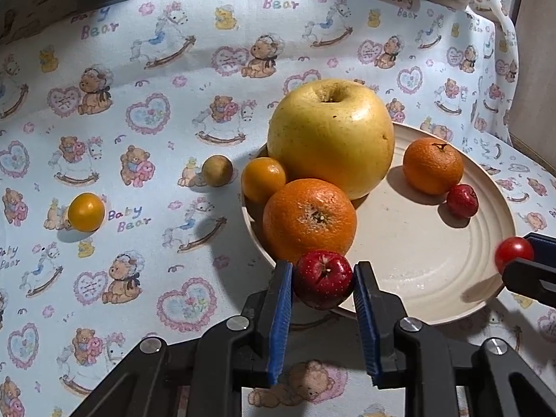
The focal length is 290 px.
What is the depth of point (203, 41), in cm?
17.2
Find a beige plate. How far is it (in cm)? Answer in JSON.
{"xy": [420, 257], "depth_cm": 17.8}
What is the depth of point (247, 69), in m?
0.21
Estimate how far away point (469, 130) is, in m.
0.35
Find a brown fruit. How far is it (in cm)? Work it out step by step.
Pixel: (216, 170)
Edge pixels: (217, 154), (217, 187)
Size in the image = 187 − 154 = 33 px
Real size ≈ 2.4 cm
Distance = focal length × real size ÷ size in the image = 290 × 2.4 ÷ 33 = 21.1 cm
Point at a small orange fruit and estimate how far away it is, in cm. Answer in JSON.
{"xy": [263, 179], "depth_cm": 16.0}
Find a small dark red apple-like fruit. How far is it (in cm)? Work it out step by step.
Pixel: (324, 279)
Edge pixels: (322, 250), (322, 310)
Size in the image = 310 − 250 = 60 px
Real size ≈ 2.5 cm
Distance = focal length × real size ÷ size in the image = 290 × 2.5 ÷ 60 = 12.1 cm
